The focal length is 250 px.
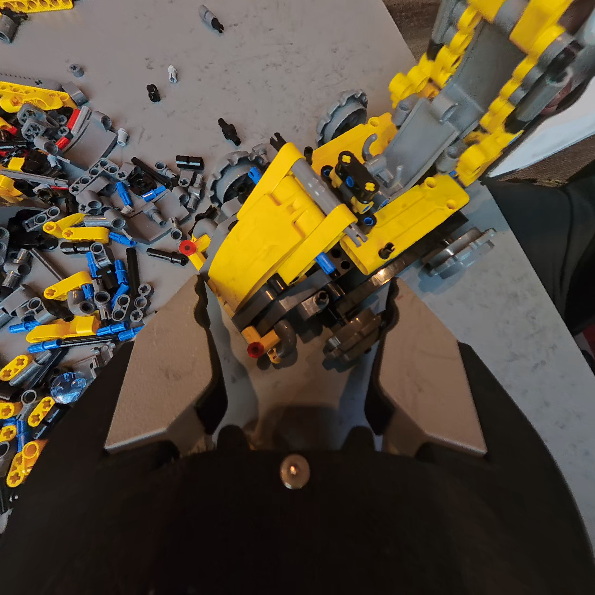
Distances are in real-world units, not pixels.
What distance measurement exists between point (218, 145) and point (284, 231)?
118 millimetres

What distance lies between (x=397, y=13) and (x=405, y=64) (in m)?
1.573

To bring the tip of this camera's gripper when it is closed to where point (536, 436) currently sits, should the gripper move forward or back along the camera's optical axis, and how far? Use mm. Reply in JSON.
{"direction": "back", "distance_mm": 93}

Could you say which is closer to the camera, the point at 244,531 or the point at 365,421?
the point at 244,531

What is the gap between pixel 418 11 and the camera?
3.939 ft

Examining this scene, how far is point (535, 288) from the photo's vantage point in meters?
0.168

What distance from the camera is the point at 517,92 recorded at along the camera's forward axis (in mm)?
86

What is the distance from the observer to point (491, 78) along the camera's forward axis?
92 mm

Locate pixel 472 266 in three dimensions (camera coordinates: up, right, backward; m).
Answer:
(0.021, 0.119, -0.169)

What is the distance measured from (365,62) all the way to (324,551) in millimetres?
290

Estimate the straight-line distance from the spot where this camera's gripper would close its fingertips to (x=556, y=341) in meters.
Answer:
0.172

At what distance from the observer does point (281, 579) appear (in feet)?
0.124

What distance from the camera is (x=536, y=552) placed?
4.3 cm

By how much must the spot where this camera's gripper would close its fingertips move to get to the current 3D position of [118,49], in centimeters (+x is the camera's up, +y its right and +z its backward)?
(17.7, -13.8, -4.1)

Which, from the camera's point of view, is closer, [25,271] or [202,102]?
[25,271]

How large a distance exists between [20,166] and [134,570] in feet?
0.754

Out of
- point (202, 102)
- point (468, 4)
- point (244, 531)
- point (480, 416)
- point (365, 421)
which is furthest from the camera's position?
point (202, 102)

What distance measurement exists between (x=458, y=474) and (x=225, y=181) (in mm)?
150

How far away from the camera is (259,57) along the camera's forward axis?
199 millimetres

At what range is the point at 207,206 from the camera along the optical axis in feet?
0.550

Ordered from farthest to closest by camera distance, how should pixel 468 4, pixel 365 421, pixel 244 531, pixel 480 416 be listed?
1. pixel 365 421
2. pixel 468 4
3. pixel 480 416
4. pixel 244 531

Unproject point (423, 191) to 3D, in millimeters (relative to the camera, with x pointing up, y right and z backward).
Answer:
(57, 67, -133)

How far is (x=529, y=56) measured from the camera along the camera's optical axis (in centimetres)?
7.7

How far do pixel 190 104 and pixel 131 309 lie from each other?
156mm

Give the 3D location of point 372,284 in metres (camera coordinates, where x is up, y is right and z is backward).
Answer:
(0.007, 0.040, -0.135)

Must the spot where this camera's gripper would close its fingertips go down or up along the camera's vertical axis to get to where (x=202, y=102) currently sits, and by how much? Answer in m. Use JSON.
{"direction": "up", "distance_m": 0.131}

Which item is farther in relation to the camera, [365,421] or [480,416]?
[365,421]
